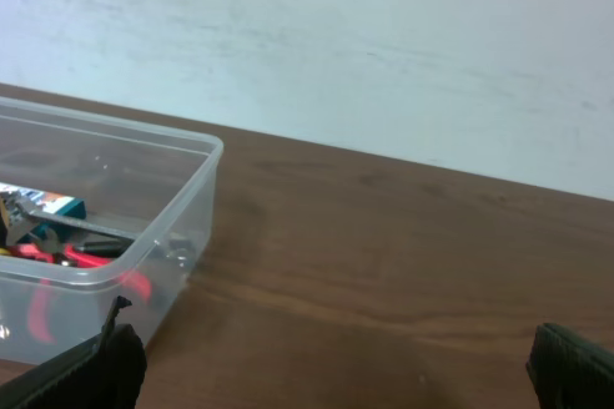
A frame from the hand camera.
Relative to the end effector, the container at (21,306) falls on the left.
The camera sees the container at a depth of 8 inches.
